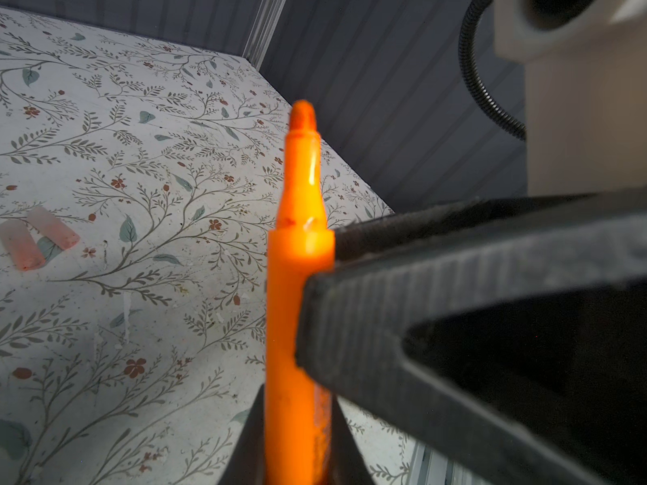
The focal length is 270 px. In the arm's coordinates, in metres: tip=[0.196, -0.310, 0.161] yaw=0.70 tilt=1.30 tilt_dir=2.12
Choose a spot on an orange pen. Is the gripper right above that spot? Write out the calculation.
Orange pen: at (286, 463)
Going straight down, the gripper lands at: (188, 469)
Offset right in the picture ≈ -0.016 m, after correcting for the viewing angle (in raw pixels, the point is right of the landing spot)
Offset up in the picture ≈ -0.022 m, after correcting for the viewing angle (in raw pixels, the point is above the landing spot)
Picture right, in the arm's axes = (cos(yaw), sin(yaw)) = (cos(0.70), sin(0.70)) = (0.765, 0.644)
Picture up, in the arm's axes = (-sin(yaw), cos(yaw)) = (-0.644, 0.765)
Move = offset right × picture right + offset up × picture up = -0.016 × (0.765, 0.644) + (-0.022) × (-0.644, 0.765) = (0.002, -0.027) m
Goal = tip + move = (0.196, -0.310) + (0.002, -0.027) = (0.198, -0.337) m
Distance to move = √(0.002² + (-0.027)²) = 0.027 m
Lined up (within 0.02 m)? 0.027 ≥ 0.02, so no
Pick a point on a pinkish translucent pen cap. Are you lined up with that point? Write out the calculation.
Pinkish translucent pen cap: at (46, 223)
Going straight down, the gripper lands at: (188, 469)
Offset right in the picture ≈ -0.155 m
Offset up in the picture ≈ 0.139 m
Picture right, in the arm's axes = (cos(yaw), sin(yaw)) = (cos(0.70), sin(0.70)) = (0.765, 0.644)
Picture up, in the arm's axes = (-sin(yaw), cos(yaw)) = (-0.644, 0.765)
Move = offset right × picture right + offset up × picture up = -0.155 × (0.765, 0.644) + 0.139 × (-0.644, 0.765) = (-0.208, 0.007) m
Goal = tip + move = (0.196, -0.310) + (-0.208, 0.007) = (-0.012, -0.303) m
Distance to move = √((-0.208)² + 0.007²) = 0.208 m
Lined up (within 0.02 m)? 0.208 ≥ 0.02, so no
